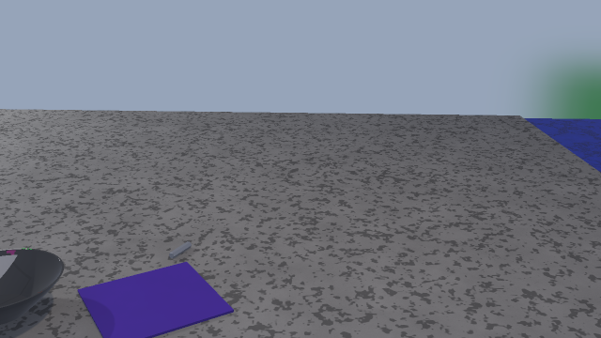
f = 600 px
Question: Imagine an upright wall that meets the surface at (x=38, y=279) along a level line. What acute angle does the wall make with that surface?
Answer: 47°.

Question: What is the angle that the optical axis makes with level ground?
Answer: 18°.

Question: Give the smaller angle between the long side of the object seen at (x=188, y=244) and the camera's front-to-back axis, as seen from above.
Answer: 26°.

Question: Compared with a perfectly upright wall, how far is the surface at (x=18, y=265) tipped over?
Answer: 44°.

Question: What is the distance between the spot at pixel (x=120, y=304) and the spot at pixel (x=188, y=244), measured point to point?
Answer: 12.2 centimetres.

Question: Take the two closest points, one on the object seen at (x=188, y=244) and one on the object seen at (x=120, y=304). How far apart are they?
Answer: 1.6 centimetres.

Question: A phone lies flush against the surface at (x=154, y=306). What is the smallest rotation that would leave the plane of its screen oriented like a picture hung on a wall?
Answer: 90°.

